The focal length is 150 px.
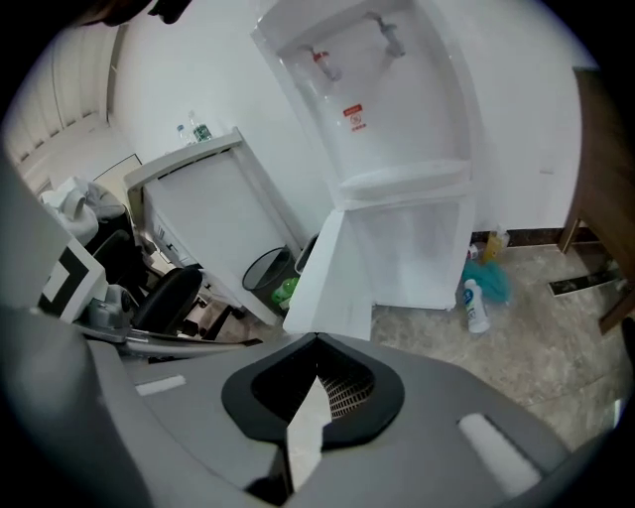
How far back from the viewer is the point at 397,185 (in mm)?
213

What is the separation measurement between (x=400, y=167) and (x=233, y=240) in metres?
0.59

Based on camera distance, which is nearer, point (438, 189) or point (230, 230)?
point (438, 189)

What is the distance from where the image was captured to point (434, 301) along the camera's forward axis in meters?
0.40

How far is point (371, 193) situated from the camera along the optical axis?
25.1 centimetres

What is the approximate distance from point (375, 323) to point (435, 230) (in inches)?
13.79

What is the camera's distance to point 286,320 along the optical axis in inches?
6.25

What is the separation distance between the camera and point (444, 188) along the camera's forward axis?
18.6 centimetres

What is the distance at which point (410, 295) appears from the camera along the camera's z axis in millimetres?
442

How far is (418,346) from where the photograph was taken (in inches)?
13.97

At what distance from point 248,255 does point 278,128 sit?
1.699 feet

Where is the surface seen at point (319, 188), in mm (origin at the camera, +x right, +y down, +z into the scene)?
(6, -278, 573)

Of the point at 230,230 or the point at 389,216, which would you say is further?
the point at 230,230

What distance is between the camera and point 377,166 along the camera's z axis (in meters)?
0.24

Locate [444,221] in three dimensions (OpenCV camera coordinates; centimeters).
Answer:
(28.0, -7.8, 27.2)

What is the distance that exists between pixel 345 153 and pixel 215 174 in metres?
0.53

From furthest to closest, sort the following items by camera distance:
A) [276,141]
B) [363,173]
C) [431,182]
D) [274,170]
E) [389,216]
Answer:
[274,170]
[276,141]
[389,216]
[363,173]
[431,182]

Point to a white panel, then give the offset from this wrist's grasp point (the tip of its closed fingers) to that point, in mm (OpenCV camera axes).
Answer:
(333, 278), offset (29, -22, 104)
